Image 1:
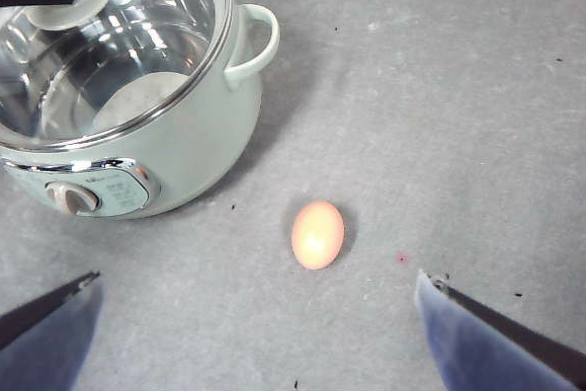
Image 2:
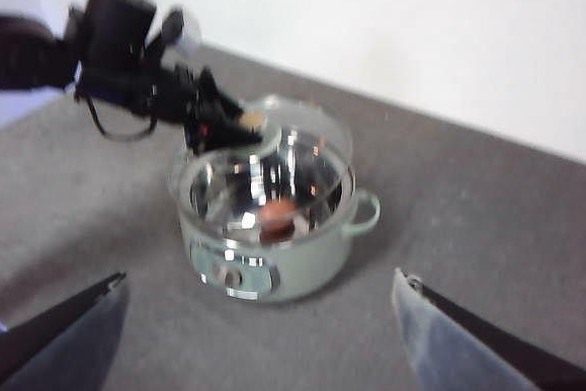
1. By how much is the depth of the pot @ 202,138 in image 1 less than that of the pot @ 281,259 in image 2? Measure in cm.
17.1 centimetres
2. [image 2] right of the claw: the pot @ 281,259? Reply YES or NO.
YES
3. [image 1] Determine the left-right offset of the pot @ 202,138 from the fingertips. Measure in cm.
left by 5.3 centimetres
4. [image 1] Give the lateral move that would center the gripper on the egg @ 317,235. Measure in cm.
right by 3.8 centimetres
